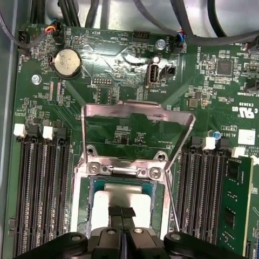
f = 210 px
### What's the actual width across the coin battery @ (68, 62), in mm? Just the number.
21

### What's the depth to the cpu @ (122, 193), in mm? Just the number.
160

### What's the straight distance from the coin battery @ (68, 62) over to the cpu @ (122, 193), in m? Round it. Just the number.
0.11

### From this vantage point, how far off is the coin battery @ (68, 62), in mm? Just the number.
161

